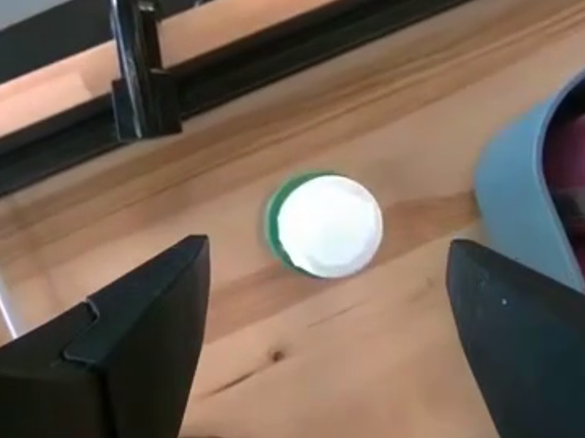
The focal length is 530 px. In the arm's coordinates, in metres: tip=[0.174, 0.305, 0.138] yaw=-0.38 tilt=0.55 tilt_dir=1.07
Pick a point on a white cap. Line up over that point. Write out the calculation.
White cap: at (324, 223)
Spot straight below the gripper: (316, 273)
Offset right in the image ≈ 0.002 m
Offset up in the image ≈ 0.013 m
Image right, in the arm's axes = (cos(yaw), sin(yaw)) = (cos(-0.38), sin(-0.38)) = (0.929, -0.371)
Image up, in the arm's axes = (-sin(yaw), cos(yaw)) = (0.371, 0.929)
Move = offset right × image right + offset up × image up = 0.002 × (0.929, -0.371) + 0.013 × (0.371, 0.929) = (0.007, 0.011) m
New position = tip + move = (0.174, 0.305) + (0.007, 0.011) = (0.181, 0.316) m
Distance to move = √(0.007² + 0.011²) = 0.013 m
Lined up before the move (within 0.02 m)? 0.013 < 0.02, so yes
